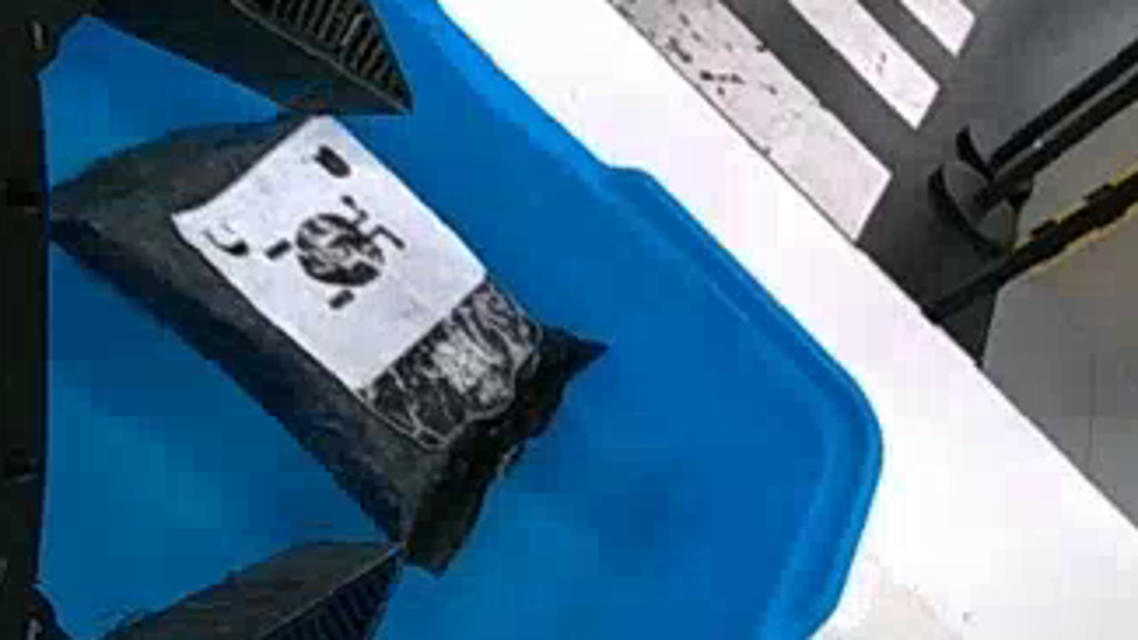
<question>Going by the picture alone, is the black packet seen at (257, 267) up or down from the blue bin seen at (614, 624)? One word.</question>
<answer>Up.</answer>
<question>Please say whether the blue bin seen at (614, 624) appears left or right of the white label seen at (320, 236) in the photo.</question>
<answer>Right.</answer>
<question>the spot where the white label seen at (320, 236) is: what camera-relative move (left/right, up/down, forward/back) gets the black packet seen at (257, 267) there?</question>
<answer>1.0 centimeters right, 0.9 centimeters up and 1.2 centimeters forward.</answer>
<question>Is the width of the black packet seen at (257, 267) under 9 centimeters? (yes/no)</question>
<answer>Yes.</answer>
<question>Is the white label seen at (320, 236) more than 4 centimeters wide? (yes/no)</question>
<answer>Yes.</answer>
